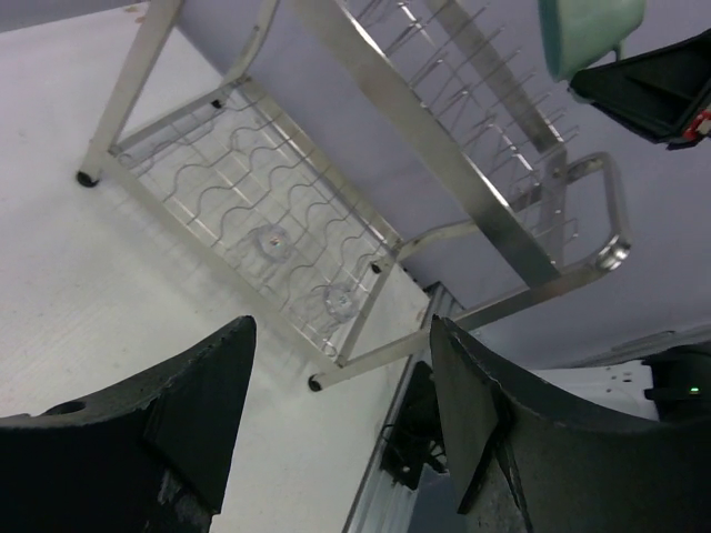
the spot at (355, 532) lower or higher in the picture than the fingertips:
lower
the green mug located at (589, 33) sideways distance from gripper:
0.17m right
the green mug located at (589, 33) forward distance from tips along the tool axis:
0.25m
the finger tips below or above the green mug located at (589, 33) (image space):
below
